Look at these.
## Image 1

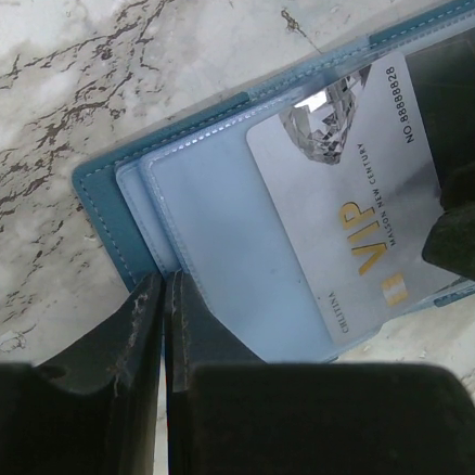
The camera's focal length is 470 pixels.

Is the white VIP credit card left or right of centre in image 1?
right
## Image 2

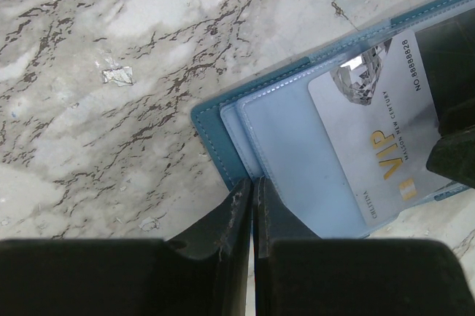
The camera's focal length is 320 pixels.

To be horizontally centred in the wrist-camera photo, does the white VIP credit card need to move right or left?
left
